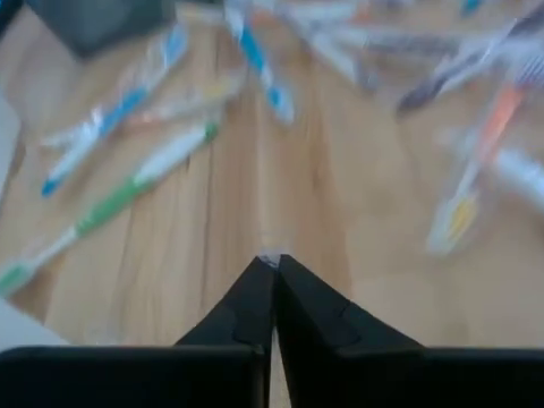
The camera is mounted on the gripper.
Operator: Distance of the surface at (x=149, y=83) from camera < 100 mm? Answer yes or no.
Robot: No
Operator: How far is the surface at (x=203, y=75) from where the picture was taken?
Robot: Approx. 12.2 in
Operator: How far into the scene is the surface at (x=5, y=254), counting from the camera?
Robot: Approx. 9.6 in
